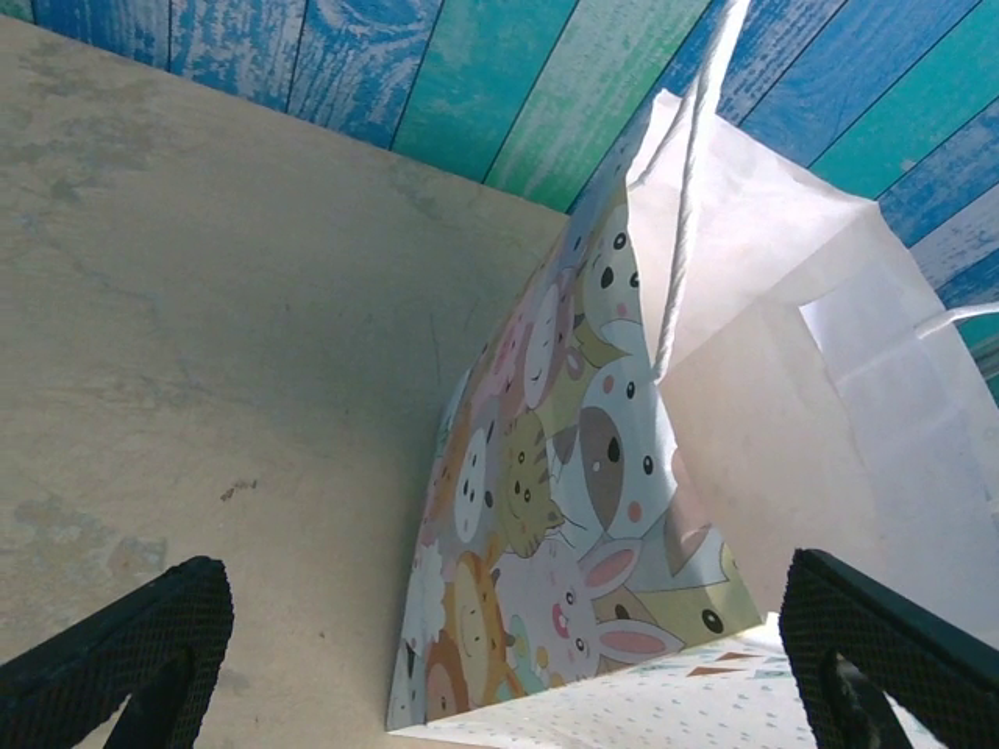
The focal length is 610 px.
the bag at (587, 515) lateral offset from the fingertips (cm; positive means right) = 2.3
forward distance from the gripper tips along the gripper's axis to the bag at (587, 515) (cm) = 6.2
